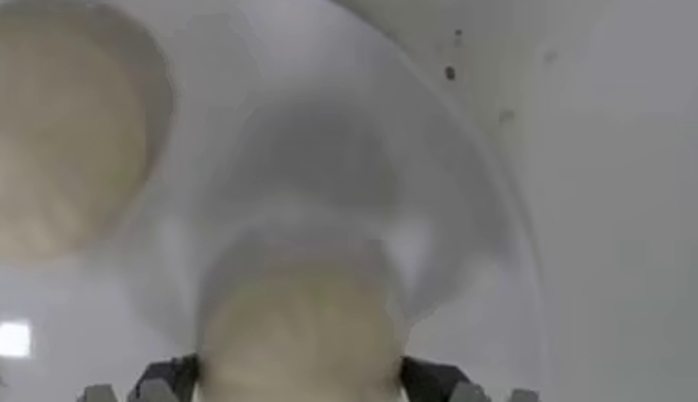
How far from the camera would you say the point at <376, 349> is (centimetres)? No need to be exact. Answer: It's 23 centimetres away.
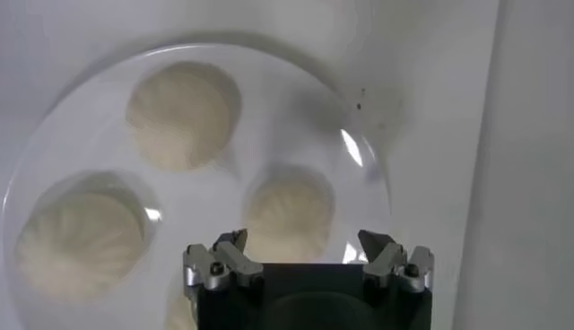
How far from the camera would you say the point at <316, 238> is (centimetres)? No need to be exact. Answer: It's 29 centimetres away.
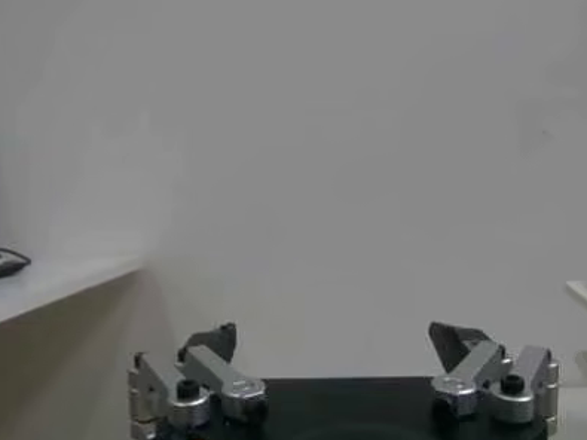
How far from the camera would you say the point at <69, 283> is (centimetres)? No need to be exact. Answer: It's 52 centimetres away.
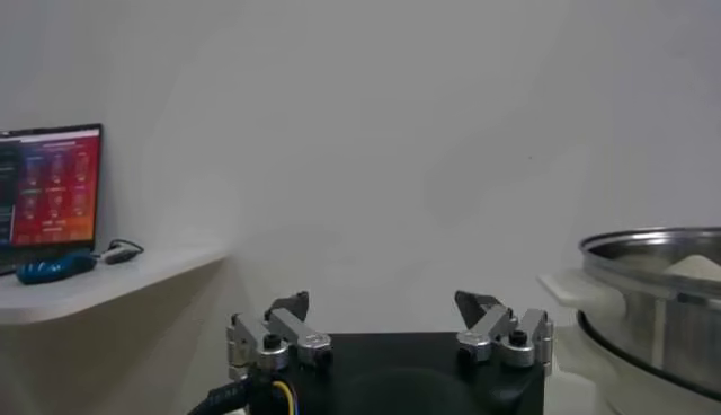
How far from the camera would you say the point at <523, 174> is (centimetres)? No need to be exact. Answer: It's 60 centimetres away.
